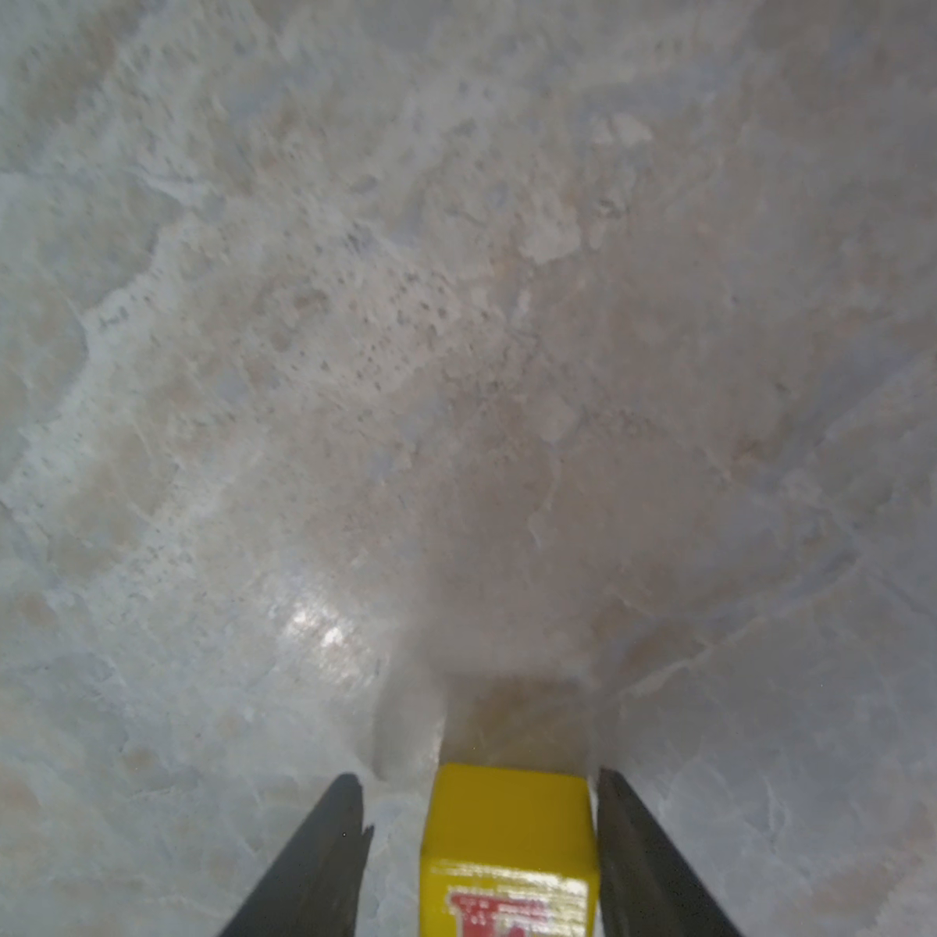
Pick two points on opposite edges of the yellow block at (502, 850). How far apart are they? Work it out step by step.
Actual size ≈ 2.8 cm
Endpoints: (422, 850), (596, 850)
Apparent size = 596 − 422 = 174 px
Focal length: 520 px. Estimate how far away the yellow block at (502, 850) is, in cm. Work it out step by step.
Distance = focal length × actual size / apparent size = 520 × 2.8 / 174 = 8.4 cm
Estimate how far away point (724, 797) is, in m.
0.096
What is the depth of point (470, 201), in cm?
7.7
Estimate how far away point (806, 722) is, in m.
0.091
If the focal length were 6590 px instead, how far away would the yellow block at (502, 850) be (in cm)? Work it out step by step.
Distance = focal length × actual size / apparent size = 6590 × 2.8 / 174 = 106.0 cm
